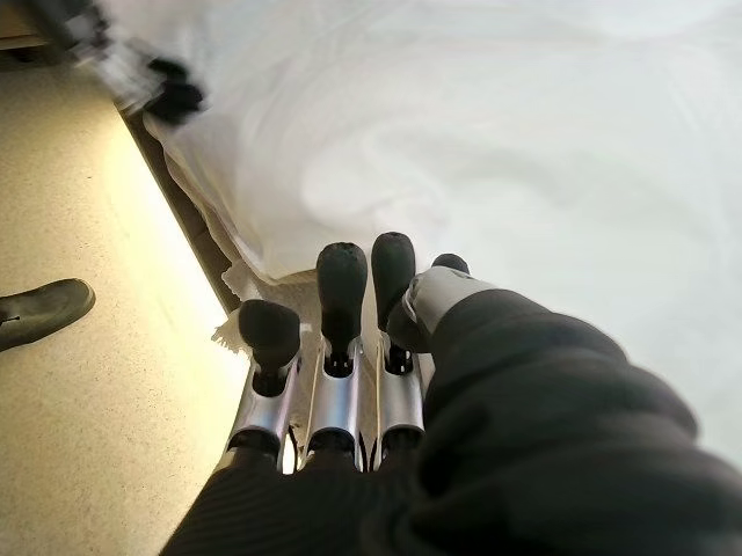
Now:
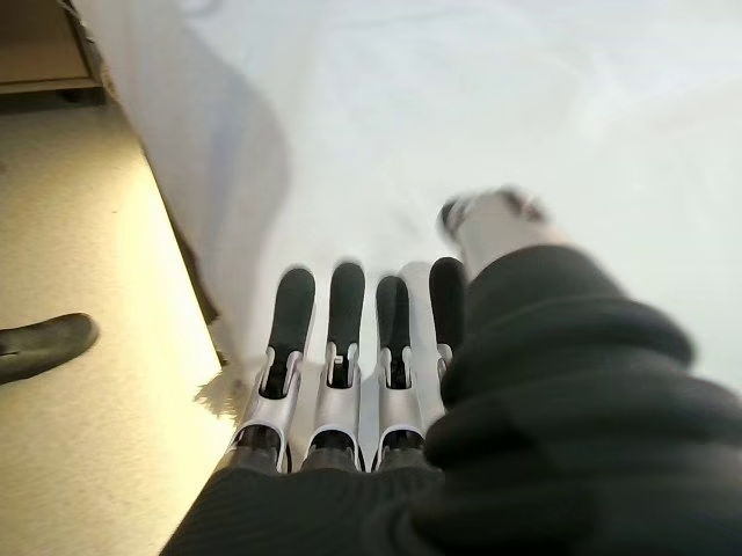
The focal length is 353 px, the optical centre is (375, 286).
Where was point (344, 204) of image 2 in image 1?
[340, 154]
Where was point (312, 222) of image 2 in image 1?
[314, 171]
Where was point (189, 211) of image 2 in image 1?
[200, 167]
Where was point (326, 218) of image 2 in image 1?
[325, 167]
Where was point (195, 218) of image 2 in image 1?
[207, 173]
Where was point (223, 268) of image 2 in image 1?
[238, 214]
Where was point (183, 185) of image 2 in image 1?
[192, 144]
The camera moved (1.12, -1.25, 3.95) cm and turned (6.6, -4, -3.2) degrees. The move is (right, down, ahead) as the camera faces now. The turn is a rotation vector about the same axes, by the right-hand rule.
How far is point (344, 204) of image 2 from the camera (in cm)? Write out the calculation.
Same point in image 1: (340, 154)
Lens distortion: small
Corrected for the turn = (340, 154) rotated by (-6.6, 4, 3.2) degrees = (372, 198)
Parallax in x = 372 - 344 = 28 px
Pixels from centre = 372 - 375 = -3 px
Depth = (focal length * move right - pixels from centre * move ahead) / parallax = (353 * 1.12 - (-3) * 3.95) / 28 = (395.36 - (-11.85)) / 28 = 407.21 / 28 = 14.5 cm
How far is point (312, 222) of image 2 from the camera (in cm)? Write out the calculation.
Same point in image 1: (314, 171)
Lens distortion: small
Corrected for the turn = (314, 171) rotated by (-6.6, 4, 3.2) degrees = (346, 213)
Parallax in x = 346 - 312 = 34 px
Pixels from centre = 346 - 375 = -29 px
Depth = (focal length * move right - pixels from centre * move ahead) / parallax = (353 * 1.12 - (-29) * 3.95) / 34 = (395.36 - (-114.55)) / 34 = 509.91 / 34 = 15.0 cm
